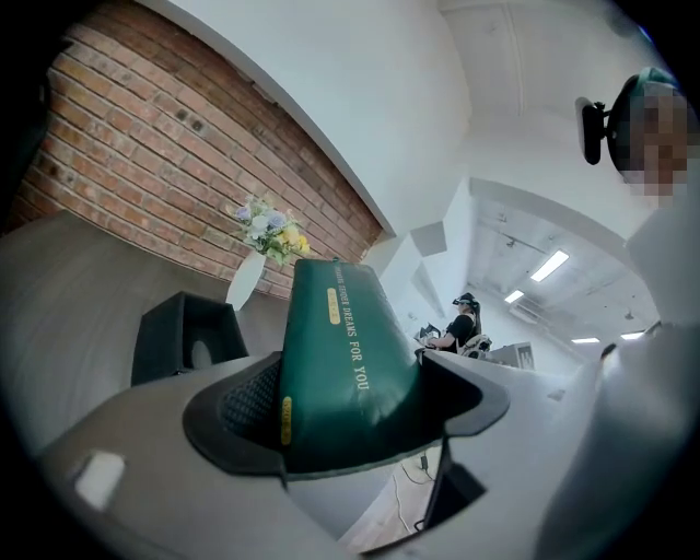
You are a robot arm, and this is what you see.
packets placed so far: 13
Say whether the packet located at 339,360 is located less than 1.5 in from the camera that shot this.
No.
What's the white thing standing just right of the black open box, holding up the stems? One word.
Vase
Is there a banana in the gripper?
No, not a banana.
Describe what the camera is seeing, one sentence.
A gripper holds a green packet with printed text on it, with a black box, a vase of flowers and a brick wall behind it, and people in a white room to the right.
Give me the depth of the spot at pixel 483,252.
118.8 in.
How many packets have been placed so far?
13 packets have been placed so far.
